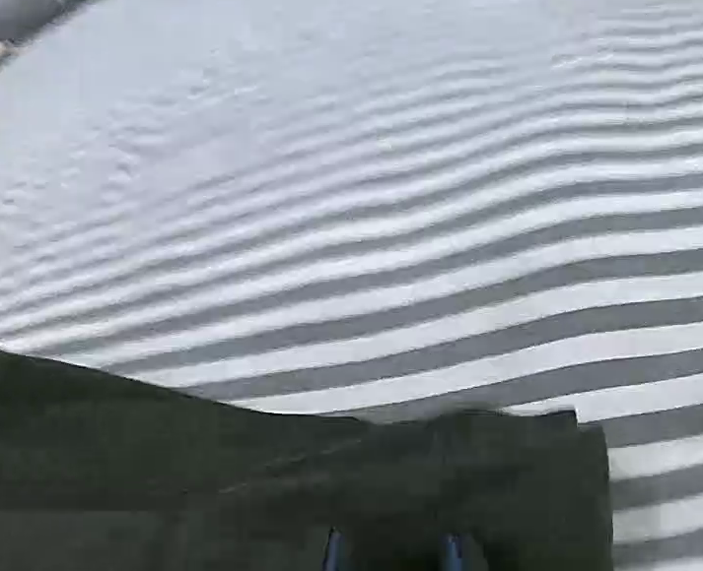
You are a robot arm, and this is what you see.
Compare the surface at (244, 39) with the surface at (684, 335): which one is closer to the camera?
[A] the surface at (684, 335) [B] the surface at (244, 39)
A
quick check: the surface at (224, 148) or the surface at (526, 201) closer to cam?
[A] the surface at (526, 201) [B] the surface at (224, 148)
A
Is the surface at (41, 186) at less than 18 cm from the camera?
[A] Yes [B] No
B
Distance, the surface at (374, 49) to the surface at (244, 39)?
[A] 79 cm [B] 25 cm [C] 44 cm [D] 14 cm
D
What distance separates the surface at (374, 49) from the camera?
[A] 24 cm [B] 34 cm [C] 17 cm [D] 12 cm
B
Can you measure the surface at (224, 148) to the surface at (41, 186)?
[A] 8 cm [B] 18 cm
B
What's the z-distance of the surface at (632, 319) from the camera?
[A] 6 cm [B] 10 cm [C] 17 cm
C
